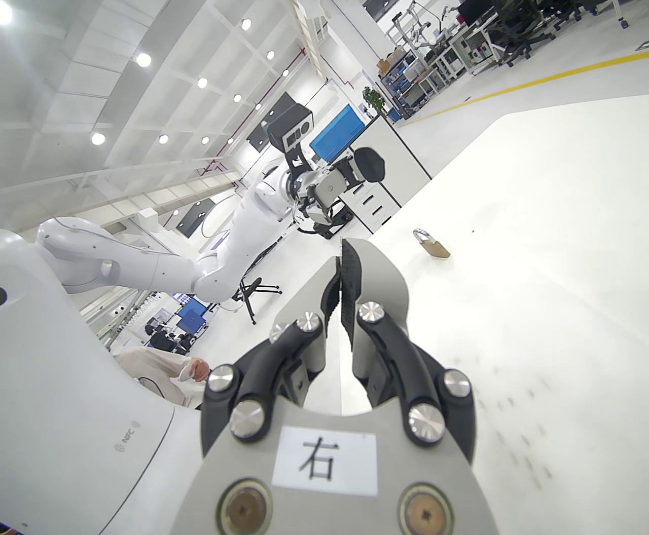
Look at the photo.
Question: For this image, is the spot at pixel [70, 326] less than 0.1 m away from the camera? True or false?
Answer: false

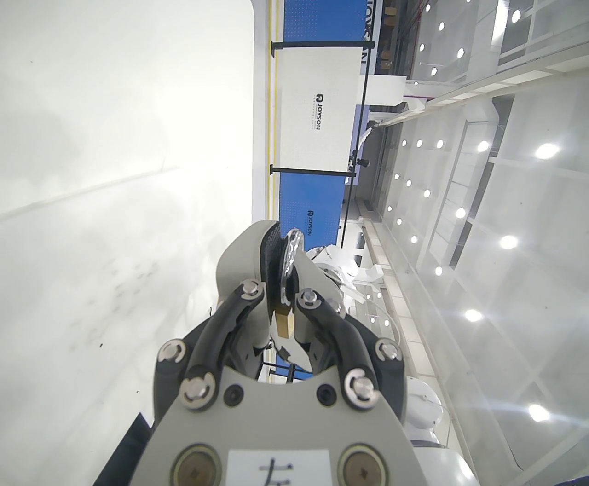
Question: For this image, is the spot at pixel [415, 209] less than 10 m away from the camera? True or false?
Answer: true

